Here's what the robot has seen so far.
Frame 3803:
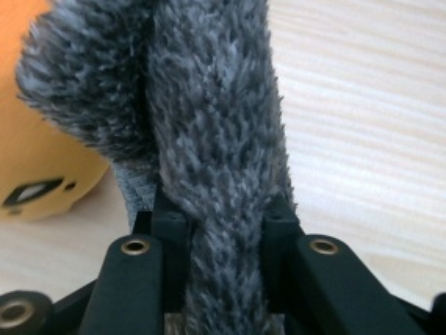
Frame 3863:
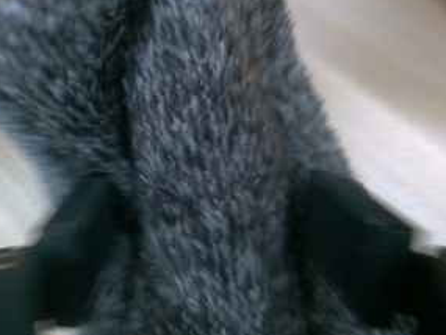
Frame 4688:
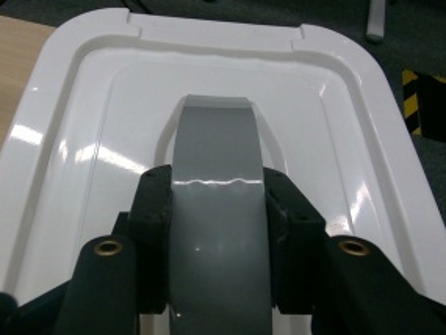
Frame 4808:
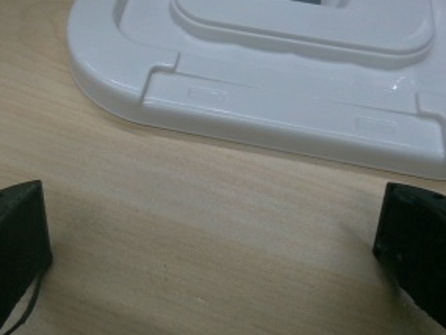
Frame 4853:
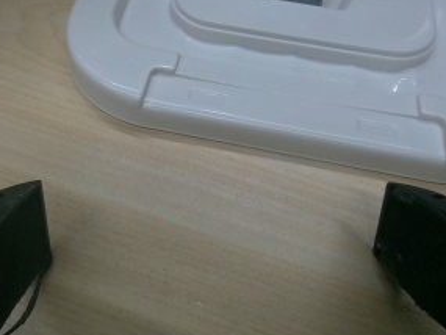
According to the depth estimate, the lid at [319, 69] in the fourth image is 5.0 inches from the camera.
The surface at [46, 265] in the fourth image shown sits 3.3 inches from the camera.
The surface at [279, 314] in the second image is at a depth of 3.5 inches.
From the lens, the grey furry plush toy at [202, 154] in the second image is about 3.4 inches away.
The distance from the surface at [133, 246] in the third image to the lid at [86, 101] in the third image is 6.1 inches.
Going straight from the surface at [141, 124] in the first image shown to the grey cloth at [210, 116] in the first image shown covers 0.8 inches.
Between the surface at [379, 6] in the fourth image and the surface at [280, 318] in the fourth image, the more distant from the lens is the surface at [379, 6] in the fourth image.
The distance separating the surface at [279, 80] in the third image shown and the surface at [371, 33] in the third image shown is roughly 59.2 inches.
